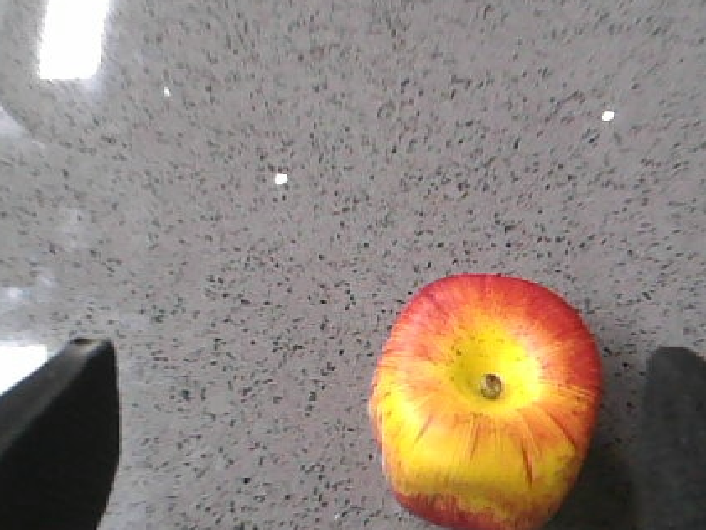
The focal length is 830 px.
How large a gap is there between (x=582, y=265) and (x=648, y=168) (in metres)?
0.051

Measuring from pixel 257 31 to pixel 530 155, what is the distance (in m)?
0.133

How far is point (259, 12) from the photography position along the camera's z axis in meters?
0.366

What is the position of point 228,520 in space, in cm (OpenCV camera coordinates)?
(-4.0, 8.3, 28.0)

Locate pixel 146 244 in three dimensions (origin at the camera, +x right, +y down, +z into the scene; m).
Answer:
(-0.079, -0.008, 0.322)

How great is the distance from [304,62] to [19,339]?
0.516ft

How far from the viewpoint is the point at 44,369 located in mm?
108

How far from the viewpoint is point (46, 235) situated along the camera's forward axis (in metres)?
0.327

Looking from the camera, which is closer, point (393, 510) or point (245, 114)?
point (393, 510)

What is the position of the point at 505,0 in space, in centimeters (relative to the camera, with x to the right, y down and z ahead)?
(6.8, -11.8, 36.0)

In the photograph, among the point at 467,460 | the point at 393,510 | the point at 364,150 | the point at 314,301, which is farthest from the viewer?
the point at 364,150

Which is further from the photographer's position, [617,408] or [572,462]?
[617,408]

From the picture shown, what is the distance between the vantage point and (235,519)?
0.279 m

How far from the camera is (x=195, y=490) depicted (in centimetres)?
28.4

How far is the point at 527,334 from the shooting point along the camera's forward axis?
0.758 ft

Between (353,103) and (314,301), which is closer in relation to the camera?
(314,301)

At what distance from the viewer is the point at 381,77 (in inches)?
13.65

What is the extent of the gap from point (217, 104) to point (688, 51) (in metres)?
0.202

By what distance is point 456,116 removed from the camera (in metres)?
0.337

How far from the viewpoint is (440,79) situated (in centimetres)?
34.5

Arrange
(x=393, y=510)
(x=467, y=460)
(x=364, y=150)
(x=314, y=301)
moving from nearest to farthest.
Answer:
1. (x=467, y=460)
2. (x=393, y=510)
3. (x=314, y=301)
4. (x=364, y=150)

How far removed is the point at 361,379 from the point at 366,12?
167 millimetres

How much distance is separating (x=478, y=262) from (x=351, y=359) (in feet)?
0.197
